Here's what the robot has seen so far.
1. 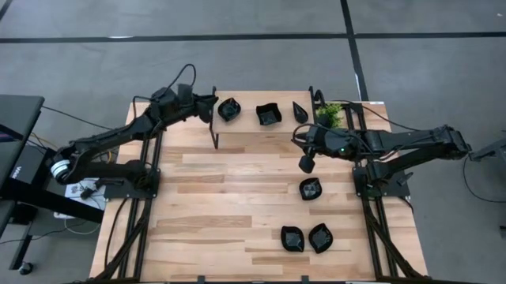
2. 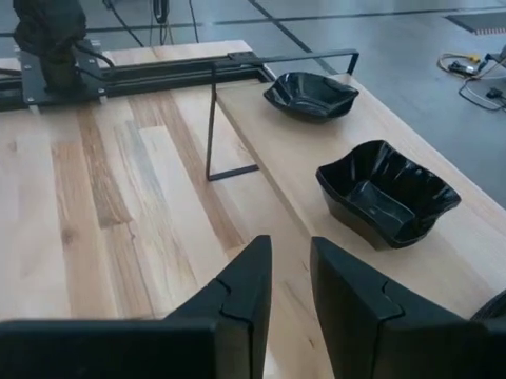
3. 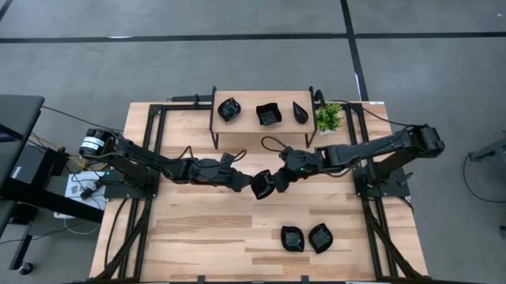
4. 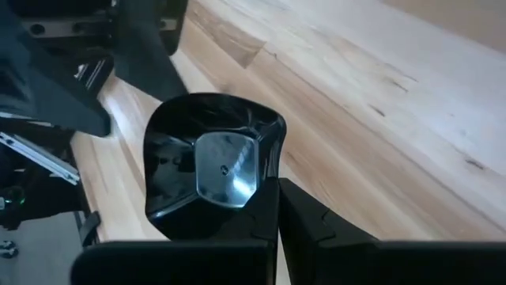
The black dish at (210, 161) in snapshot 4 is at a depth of 13.1 cm.
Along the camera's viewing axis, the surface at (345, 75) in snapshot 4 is 24.7 cm out.
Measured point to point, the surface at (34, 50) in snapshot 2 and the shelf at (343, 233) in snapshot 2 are 52.7 cm apart.
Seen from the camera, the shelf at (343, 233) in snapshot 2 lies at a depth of 28.3 cm.
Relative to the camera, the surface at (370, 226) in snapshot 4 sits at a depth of 21.1 cm.
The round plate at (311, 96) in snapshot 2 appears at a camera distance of 38.4 cm.
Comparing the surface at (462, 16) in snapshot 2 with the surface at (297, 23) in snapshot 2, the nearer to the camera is the surface at (297, 23) in snapshot 2.
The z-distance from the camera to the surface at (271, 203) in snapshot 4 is 8.0 cm.
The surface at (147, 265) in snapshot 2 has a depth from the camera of 40.2 cm.
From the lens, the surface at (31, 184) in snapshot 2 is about 45.9 cm away.
